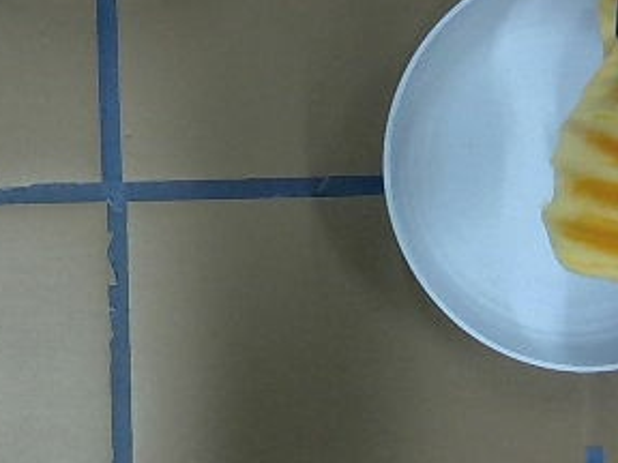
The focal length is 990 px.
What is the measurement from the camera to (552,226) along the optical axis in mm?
432

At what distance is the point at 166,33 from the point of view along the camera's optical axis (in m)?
0.49

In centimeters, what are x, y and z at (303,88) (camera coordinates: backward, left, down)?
(-50.0, 0.3, -7.2)

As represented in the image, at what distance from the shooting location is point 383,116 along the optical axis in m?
0.51

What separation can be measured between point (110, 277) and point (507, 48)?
0.23 meters

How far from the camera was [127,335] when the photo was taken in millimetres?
497

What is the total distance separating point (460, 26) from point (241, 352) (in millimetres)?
194

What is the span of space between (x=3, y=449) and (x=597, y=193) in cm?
30.8

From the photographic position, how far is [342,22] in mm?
500

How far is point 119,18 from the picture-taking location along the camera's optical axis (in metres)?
0.49

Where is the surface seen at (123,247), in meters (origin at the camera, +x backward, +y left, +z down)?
(-0.494, 0.093, 0.008)

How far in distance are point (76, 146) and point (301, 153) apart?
4.44 inches

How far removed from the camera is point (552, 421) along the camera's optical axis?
524 millimetres

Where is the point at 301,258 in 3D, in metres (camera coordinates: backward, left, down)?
(-0.505, 0.004, 0.013)

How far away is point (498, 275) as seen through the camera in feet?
1.69

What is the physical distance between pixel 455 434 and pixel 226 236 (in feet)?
0.51

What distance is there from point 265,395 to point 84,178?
0.14m

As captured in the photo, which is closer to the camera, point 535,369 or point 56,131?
point 56,131

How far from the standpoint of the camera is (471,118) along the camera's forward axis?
1.664 feet
